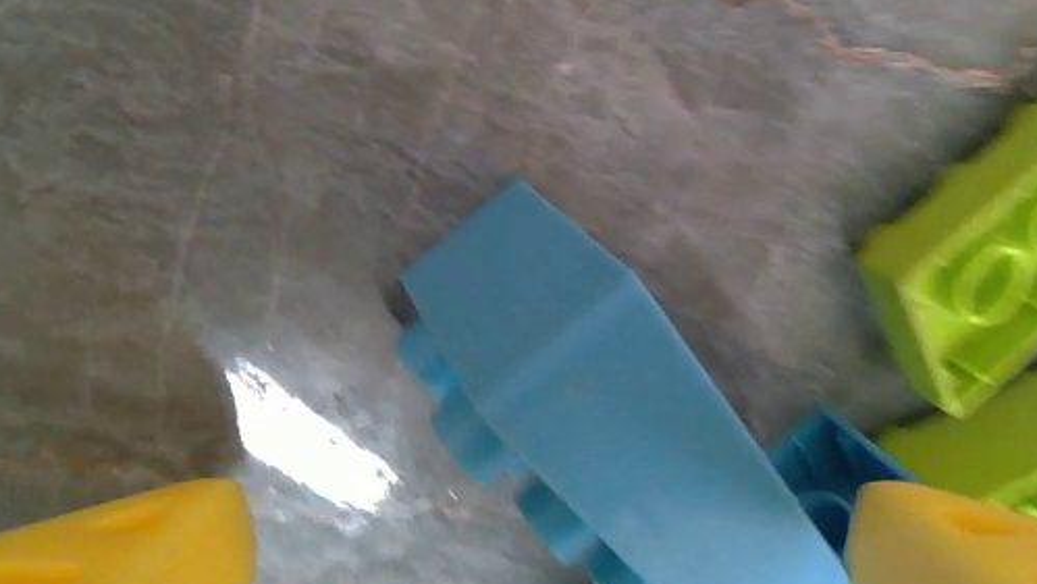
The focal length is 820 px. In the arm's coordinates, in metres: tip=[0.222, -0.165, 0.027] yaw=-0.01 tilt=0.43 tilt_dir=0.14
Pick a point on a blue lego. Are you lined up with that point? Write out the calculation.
Blue lego: at (614, 427)
Spot straight below the gripper: (548, 520)
Gap right in the image ≈ 0.003 m
Gap up in the image ≈ 0.019 m
Image right, in the arm's axes = (cos(yaw), sin(yaw)) = (cos(-0.01), sin(-0.01)) = (1.000, -0.010)
Image up, in the arm's axes = (-sin(yaw), cos(yaw)) = (0.010, 1.000)
Move = gap right * image right + gap up * image up = 0.003 * (1.000, -0.010) + 0.019 * (0.010, 1.000) = (0.003, 0.019) m
Goal = tip + move = (0.222, -0.165) + (0.003, 0.019) = (0.225, -0.146) m
Length of the move = sqrt(0.003^2 + 0.019^2) = 0.019 m
Lined up (within 0.02 m)? 0.019 < 0.02, so yes
